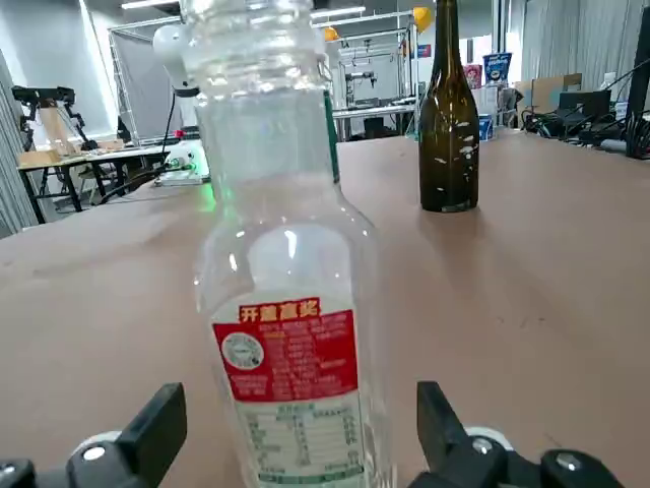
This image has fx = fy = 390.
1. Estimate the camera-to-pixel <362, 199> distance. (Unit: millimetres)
711 mm.
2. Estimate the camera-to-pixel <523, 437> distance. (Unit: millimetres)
199 mm.
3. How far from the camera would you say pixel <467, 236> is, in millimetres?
482 mm.
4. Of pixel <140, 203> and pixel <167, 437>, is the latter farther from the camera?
No.
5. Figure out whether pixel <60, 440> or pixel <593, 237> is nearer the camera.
Pixel <60, 440>.
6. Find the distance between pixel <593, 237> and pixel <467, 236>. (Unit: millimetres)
133 mm.
